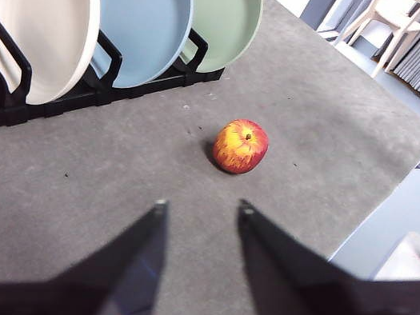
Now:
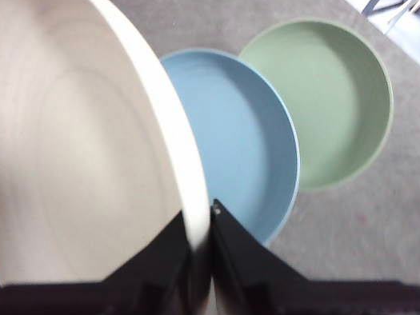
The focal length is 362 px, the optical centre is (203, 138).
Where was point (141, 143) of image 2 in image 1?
out of view
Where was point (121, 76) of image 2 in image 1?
out of view
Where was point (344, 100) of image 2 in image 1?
[239, 6]
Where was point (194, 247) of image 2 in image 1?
on the gripper
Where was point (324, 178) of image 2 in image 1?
[227, 60]
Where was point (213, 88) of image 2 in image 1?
out of view
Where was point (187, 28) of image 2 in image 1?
out of view
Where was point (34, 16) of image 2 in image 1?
out of view
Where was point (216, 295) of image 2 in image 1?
on the gripper
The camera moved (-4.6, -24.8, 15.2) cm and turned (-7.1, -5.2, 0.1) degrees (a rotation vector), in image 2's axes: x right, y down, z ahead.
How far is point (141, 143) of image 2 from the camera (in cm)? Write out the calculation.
In image 1: out of view, so can't triangulate
Depth by eye ≈ 15.7 cm
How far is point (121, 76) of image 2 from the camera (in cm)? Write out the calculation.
In image 1: out of view, so can't triangulate
Depth by eye ≈ 15.4 cm
